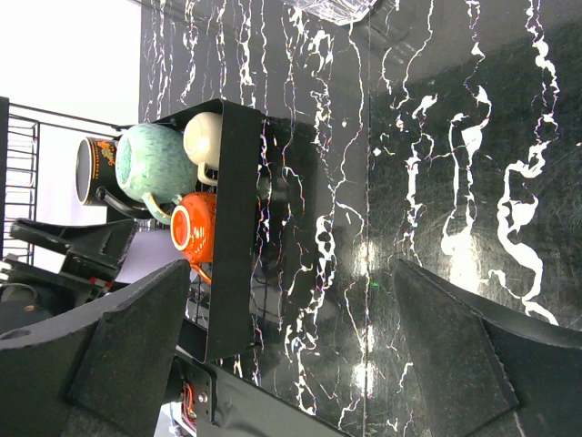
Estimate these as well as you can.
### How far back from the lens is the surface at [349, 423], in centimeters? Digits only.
33

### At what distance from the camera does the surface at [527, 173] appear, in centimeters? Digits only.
23

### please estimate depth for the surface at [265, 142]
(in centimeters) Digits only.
43

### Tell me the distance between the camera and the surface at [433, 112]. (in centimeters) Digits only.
27

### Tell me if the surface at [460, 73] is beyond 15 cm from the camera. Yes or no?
yes

